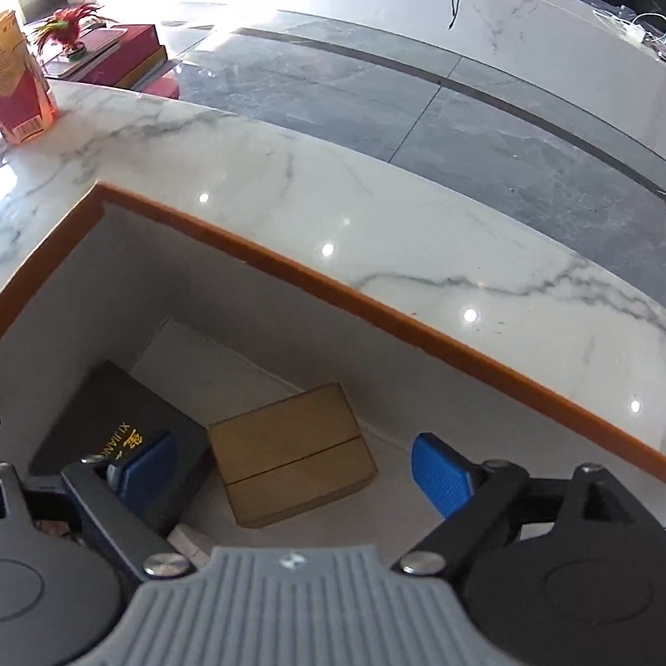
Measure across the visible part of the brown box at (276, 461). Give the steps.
Actual size ≈ 5.5 cm
Opposite edges: (223, 480), (360, 432)
Apparent size = sqrt((360 - 223)^2 + (480 - 432)^2) = 145 px
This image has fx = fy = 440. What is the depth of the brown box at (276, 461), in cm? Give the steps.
Distance = focal length * actual size / apparent size = 440 * 5.5 / 145 = 16.7 cm
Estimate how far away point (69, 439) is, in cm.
18.8
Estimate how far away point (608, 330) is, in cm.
24.4
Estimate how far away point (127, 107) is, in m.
0.363
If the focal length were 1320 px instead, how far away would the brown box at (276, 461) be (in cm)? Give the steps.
Distance = focal length * actual size / apparent size = 1320 * 5.5 / 145 = 50.1 cm
